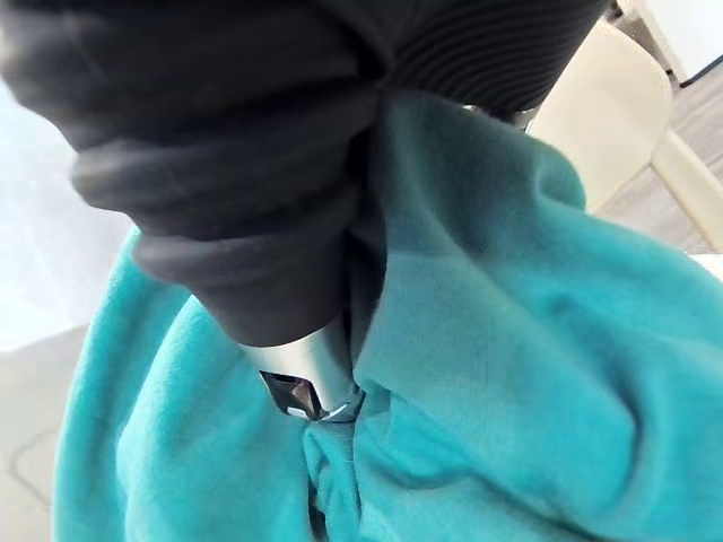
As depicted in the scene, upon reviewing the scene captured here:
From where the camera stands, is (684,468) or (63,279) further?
(63,279)

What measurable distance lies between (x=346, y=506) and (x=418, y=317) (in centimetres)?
5.7

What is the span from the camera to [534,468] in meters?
0.07

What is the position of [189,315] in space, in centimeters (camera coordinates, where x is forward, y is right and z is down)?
(8.2, -3.9, 0.8)

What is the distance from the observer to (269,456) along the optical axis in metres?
0.09

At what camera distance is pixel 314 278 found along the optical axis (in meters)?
0.06

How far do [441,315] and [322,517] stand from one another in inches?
2.64

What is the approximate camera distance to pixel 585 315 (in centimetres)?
7.0

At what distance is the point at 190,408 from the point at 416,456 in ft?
0.18

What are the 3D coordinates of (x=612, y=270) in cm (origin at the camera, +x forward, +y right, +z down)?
(6.9, 5.3, -0.3)

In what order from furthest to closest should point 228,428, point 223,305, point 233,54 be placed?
1. point 228,428
2. point 223,305
3. point 233,54

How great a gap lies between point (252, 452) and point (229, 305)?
0.05 meters

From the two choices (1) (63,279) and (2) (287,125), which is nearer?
(2) (287,125)

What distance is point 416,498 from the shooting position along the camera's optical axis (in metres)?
0.08

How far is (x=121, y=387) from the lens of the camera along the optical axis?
0.309ft

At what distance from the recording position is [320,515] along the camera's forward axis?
91mm

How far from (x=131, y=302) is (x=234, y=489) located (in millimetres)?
55

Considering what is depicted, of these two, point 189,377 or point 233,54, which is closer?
point 233,54

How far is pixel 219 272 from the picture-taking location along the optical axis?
5.6 cm

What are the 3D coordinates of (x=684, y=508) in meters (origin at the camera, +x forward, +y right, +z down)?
(0.064, 0.064, 0.043)

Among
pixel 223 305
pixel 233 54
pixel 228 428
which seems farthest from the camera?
pixel 228 428

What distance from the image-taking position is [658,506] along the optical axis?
6.5cm
